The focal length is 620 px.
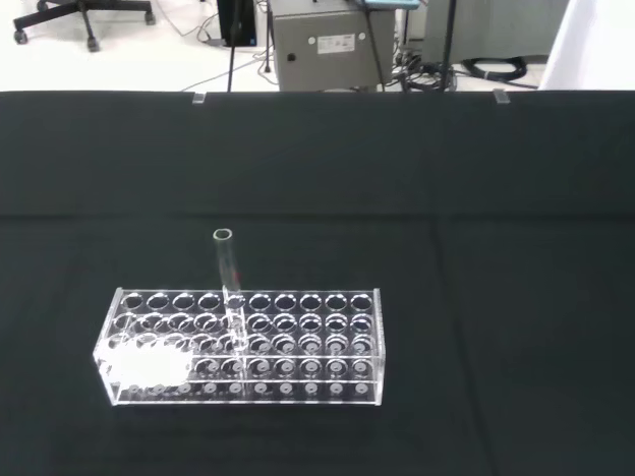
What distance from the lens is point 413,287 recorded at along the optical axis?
2.280ft

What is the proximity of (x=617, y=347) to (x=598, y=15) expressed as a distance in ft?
4.551

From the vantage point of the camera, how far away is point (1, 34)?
2.924m

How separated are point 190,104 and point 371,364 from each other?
62.2cm

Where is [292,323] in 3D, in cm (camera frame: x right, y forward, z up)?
(-2.4, 58.6, -8.1)

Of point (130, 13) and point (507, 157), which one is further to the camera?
point (130, 13)

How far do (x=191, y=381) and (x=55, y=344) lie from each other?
16.0 cm

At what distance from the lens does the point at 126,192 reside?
2.737ft

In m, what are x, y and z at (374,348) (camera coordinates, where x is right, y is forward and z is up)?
(0.052, 0.563, -0.100)

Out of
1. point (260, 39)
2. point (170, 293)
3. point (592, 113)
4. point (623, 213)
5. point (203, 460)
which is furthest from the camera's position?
point (260, 39)

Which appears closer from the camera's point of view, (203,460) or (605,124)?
(203,460)

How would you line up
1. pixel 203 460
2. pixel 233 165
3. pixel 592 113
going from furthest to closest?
1. pixel 592 113
2. pixel 233 165
3. pixel 203 460

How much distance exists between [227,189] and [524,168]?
0.414 metres

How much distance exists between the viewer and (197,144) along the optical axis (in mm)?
926

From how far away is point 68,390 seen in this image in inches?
23.38

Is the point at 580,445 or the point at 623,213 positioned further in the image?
the point at 623,213

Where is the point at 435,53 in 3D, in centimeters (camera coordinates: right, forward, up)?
(45.1, 240.0, 71.0)

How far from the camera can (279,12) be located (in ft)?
6.449

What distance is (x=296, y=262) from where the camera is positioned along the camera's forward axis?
2.388 feet

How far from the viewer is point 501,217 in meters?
0.791

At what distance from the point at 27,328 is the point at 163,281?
5.67 inches

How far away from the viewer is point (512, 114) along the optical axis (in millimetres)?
988

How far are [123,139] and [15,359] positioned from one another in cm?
41.4
